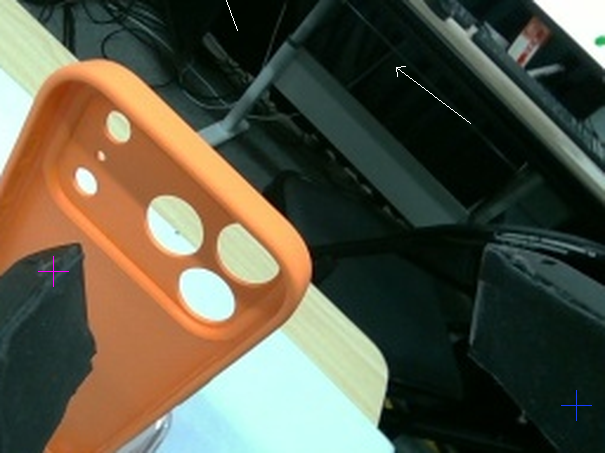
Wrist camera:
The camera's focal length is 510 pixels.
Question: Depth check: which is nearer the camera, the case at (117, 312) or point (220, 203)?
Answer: point (220, 203)

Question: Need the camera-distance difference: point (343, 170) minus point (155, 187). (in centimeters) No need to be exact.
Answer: roughly 196 cm

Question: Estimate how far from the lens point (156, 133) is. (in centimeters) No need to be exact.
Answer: roughly 10 cm

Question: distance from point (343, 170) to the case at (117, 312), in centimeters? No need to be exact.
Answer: roughly 197 cm

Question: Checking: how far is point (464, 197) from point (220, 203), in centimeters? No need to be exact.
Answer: roughly 170 cm

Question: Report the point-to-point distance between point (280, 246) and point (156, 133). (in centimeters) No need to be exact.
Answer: roughly 3 cm

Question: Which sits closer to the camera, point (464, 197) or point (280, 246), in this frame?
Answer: point (280, 246)

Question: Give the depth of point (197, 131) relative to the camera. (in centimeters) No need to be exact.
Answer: roughly 163 cm

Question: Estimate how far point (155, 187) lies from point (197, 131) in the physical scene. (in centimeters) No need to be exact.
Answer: roughly 157 cm

